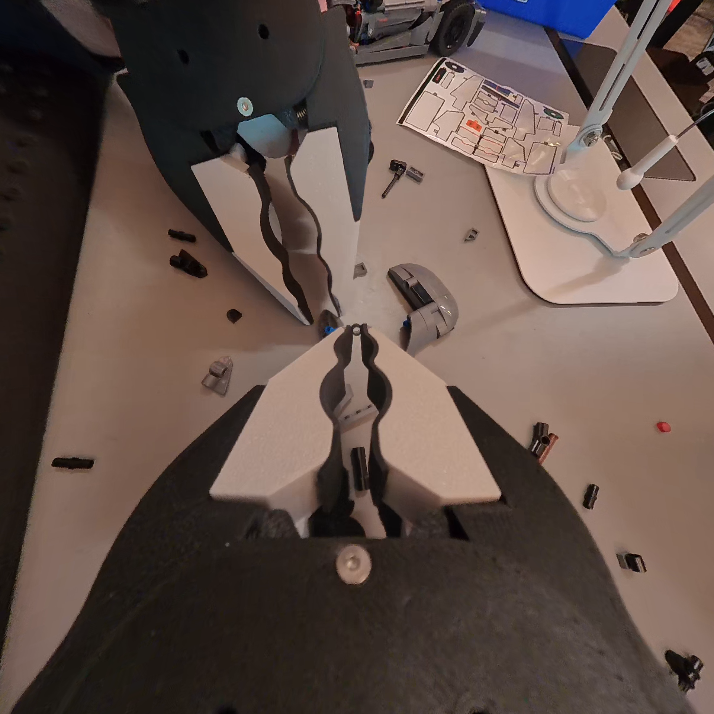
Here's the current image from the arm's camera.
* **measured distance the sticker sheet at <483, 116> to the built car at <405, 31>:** 0.117 meters
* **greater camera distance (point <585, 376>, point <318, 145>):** point <585, 376>
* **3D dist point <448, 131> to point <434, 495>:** 0.355 meters
